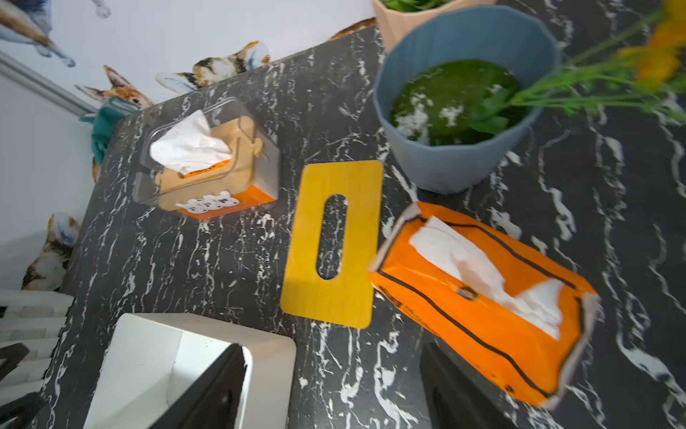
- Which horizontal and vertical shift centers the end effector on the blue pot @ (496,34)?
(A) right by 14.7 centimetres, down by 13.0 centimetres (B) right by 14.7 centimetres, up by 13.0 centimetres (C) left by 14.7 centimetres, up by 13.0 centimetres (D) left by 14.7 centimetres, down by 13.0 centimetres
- B
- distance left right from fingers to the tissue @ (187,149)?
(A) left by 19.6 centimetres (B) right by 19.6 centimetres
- A
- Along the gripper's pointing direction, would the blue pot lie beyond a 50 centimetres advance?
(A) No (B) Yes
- A
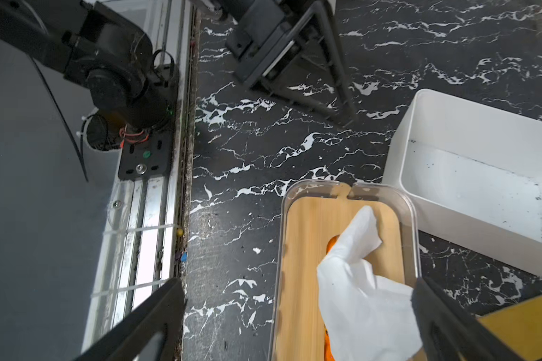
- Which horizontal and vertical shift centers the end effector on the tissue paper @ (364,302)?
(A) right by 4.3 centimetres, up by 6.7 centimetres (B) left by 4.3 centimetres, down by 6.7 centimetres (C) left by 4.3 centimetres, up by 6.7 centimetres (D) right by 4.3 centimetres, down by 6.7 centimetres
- D
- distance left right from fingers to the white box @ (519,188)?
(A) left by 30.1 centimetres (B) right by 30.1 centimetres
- B
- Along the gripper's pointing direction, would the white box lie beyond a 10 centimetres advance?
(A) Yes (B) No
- A
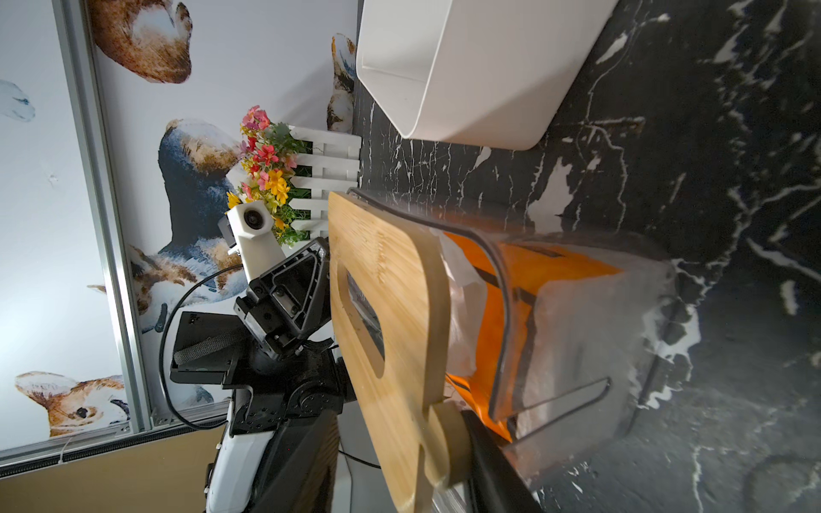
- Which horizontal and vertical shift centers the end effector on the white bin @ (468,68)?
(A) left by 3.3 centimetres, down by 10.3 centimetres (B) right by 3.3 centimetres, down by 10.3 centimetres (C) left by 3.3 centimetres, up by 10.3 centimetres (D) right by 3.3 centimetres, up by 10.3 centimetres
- D
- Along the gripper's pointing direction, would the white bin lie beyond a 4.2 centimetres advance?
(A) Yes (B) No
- A
